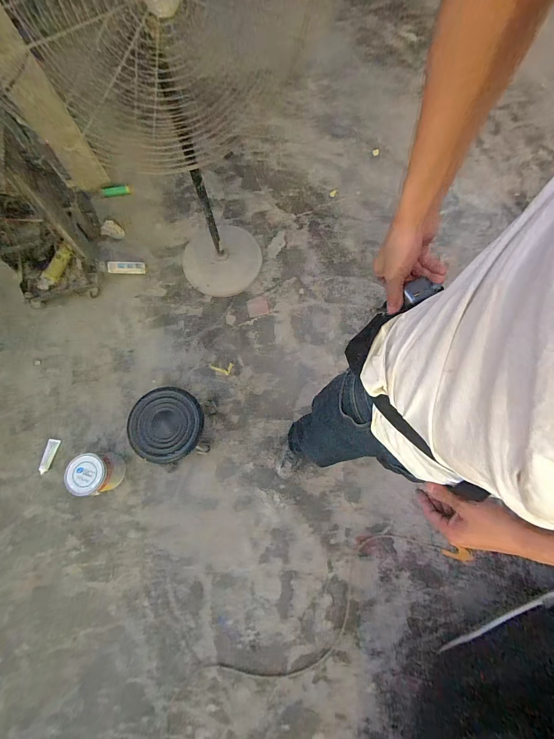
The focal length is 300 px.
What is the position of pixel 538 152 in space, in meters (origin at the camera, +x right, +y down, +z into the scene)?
(1.428, -1.193, 1.610)

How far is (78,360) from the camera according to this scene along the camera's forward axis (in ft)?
4.607

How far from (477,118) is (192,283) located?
1.358m

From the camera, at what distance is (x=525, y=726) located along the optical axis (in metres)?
0.658

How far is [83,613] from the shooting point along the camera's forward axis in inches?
44.90

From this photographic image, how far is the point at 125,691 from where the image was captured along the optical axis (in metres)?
1.103

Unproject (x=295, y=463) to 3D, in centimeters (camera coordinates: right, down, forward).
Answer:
(7.7, 38.8, 123.6)

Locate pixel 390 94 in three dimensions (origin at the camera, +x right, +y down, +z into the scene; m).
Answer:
(0.688, -1.677, 1.783)

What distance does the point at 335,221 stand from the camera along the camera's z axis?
5.202 feet

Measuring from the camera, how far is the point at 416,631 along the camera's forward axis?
113.0 cm

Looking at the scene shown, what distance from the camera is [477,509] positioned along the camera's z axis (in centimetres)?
40.6

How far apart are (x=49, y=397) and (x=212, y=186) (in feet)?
4.433

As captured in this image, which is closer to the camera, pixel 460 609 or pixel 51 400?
pixel 460 609

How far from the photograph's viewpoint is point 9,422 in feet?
4.336

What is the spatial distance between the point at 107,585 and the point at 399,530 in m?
1.188

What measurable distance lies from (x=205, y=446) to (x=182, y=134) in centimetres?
176.2

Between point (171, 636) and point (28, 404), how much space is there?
3.731 ft

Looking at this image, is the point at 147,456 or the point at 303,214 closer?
the point at 147,456

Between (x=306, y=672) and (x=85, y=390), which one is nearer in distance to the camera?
(x=306, y=672)

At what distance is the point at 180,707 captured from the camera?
3.540 feet

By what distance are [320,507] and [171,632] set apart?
0.725m
